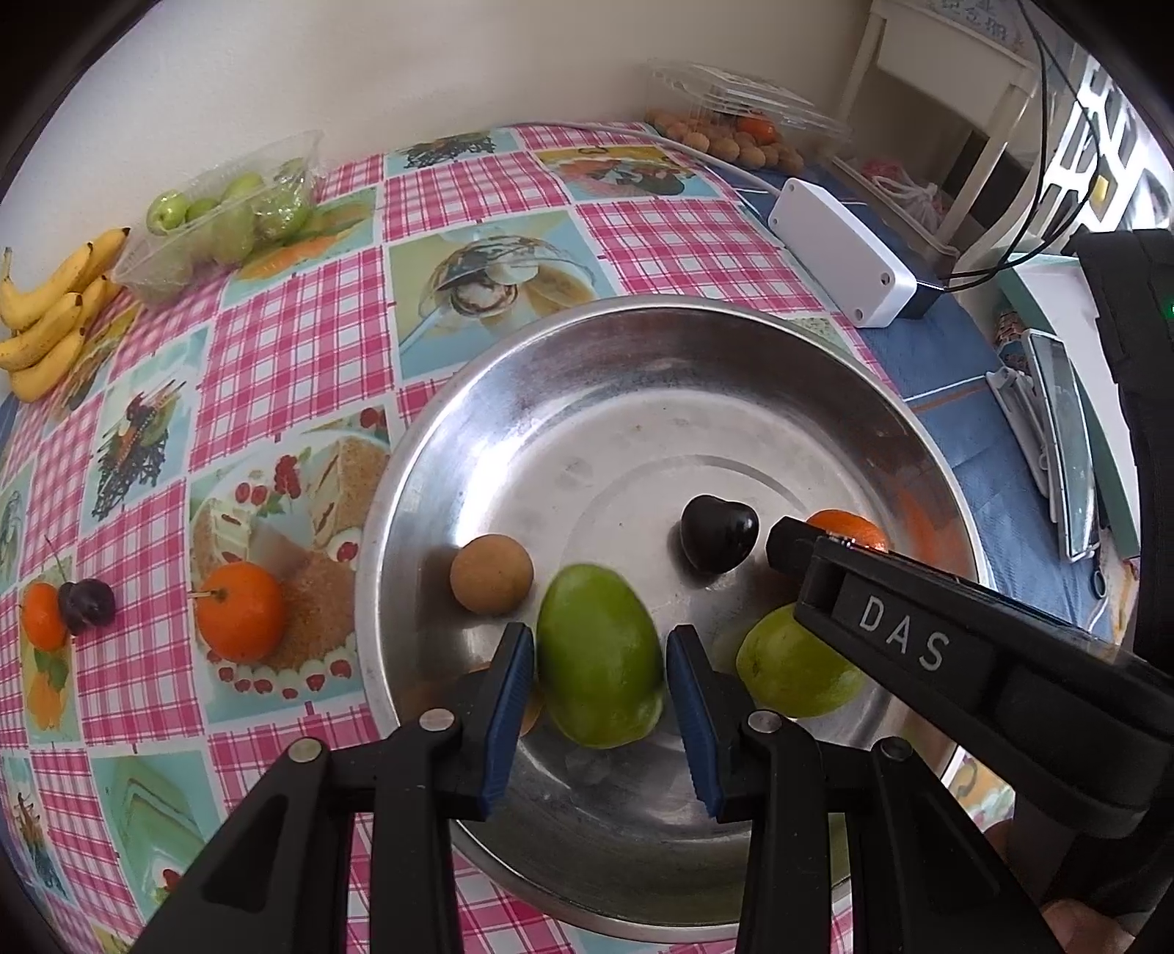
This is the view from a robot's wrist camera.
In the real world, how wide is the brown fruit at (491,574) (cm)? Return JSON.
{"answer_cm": 2.6}

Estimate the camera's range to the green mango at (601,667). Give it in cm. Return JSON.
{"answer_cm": 11.2}

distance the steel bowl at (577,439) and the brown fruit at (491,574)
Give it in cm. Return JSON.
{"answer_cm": 6.8}

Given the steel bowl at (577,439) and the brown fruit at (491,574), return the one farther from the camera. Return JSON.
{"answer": "steel bowl"}

